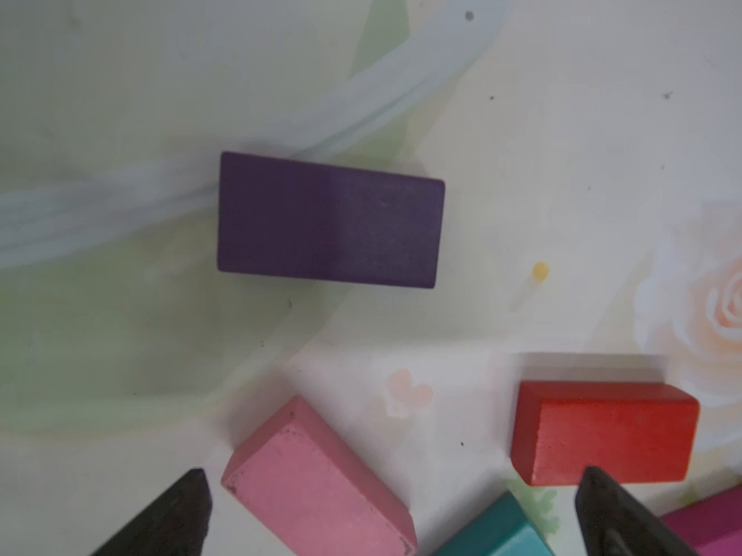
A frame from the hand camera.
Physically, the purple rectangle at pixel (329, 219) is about 2.4 inches in length.
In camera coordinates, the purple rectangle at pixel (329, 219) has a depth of 4.1 inches.
